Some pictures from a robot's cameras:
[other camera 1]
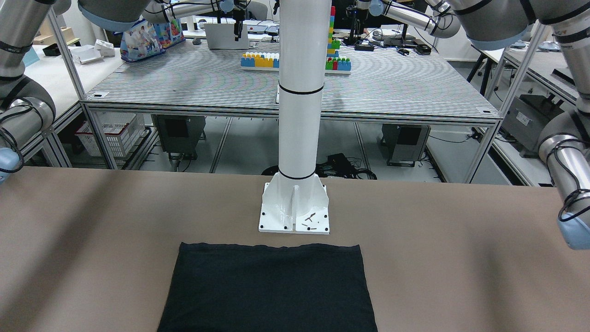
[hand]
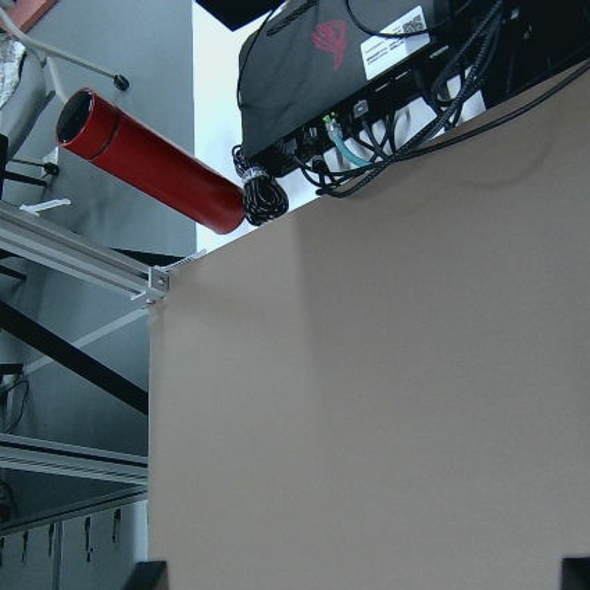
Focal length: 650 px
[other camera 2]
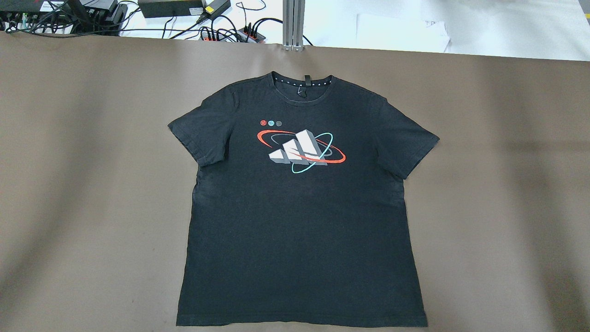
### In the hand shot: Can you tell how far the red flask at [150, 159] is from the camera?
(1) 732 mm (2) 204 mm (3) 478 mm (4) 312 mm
1

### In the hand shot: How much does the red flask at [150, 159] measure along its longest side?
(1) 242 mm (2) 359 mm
1

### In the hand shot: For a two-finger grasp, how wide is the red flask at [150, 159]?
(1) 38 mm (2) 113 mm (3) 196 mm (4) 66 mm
4

